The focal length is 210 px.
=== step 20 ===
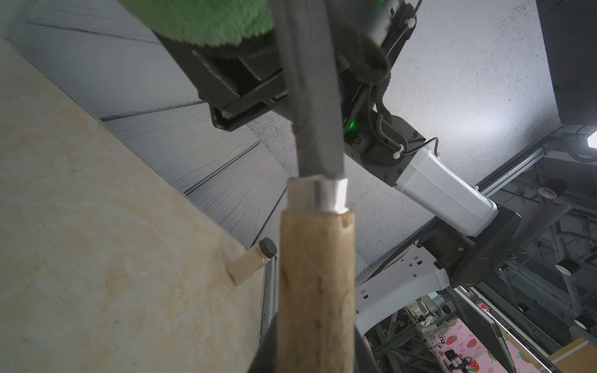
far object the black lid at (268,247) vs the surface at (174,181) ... The surface at (174,181).
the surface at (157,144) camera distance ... 50 centimetres.
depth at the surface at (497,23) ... 49 centimetres.
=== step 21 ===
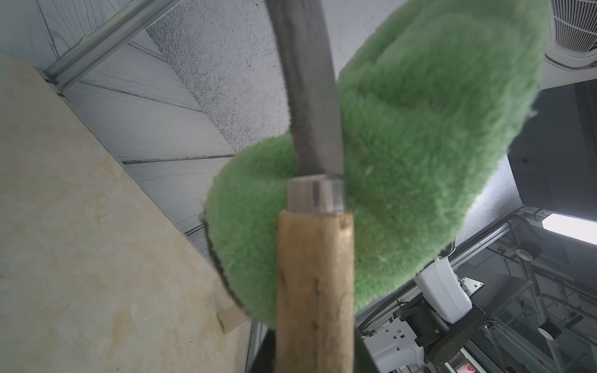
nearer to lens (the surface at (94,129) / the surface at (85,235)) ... The surface at (85,235).
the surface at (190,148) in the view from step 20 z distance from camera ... 51 centimetres.
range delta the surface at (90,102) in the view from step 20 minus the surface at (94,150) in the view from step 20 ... 7 centimetres.
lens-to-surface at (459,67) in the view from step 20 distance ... 52 centimetres.
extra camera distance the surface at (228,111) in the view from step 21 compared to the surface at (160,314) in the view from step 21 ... 18 centimetres.
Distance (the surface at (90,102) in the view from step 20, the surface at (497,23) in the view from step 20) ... 93 centimetres.
